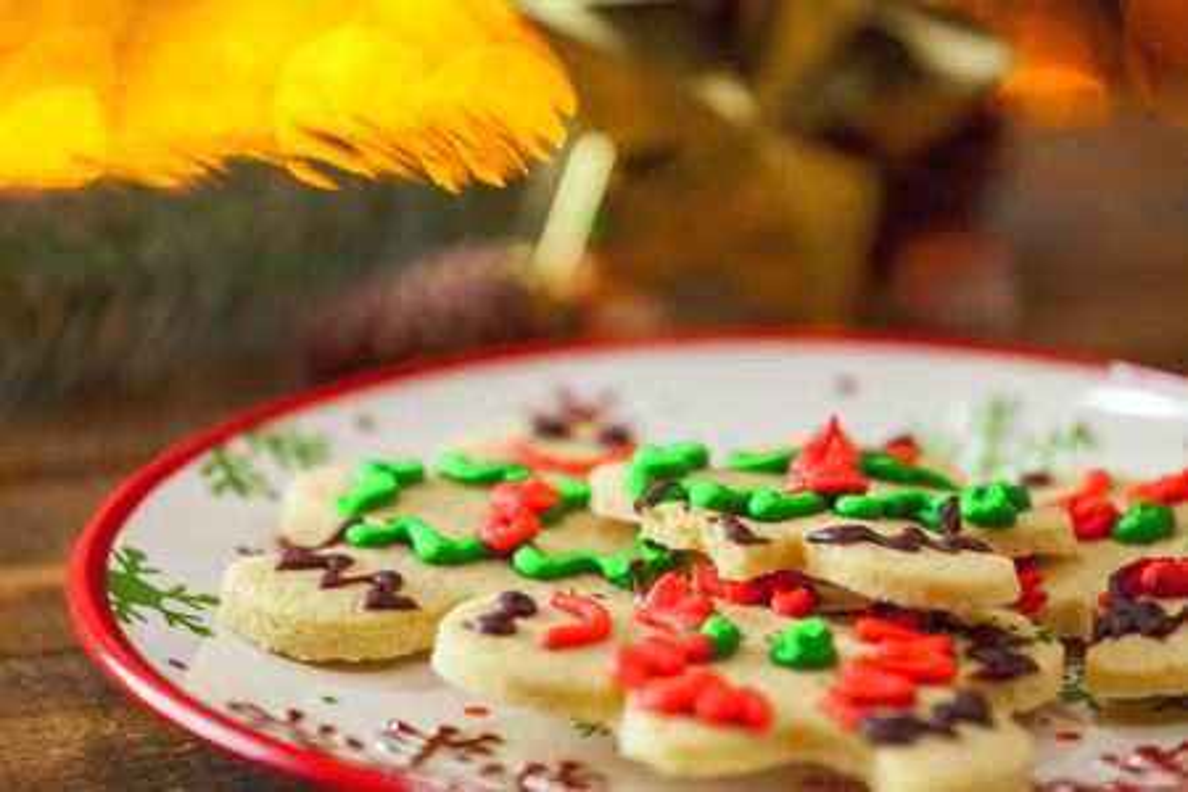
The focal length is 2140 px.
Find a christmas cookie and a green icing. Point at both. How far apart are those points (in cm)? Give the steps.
Christmas cookie: at (835, 524), depth ≈ 31.7 cm
Green icing: at (518, 558), depth ≈ 33.6 cm
Offset across the image ≈ 4.8 cm
Depth offset = 33.6 - 31.7 = 1.9 cm
Distance = √(offset across the image² + depth offset²) = √(4.8² + 1.9²) = 5.2 cm
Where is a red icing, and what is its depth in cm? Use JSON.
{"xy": [561, 463], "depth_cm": 38.2}
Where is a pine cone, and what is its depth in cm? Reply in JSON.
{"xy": [421, 312], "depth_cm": 50.3}
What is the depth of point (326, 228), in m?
0.521
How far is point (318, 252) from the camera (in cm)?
52.2
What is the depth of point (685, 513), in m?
0.320
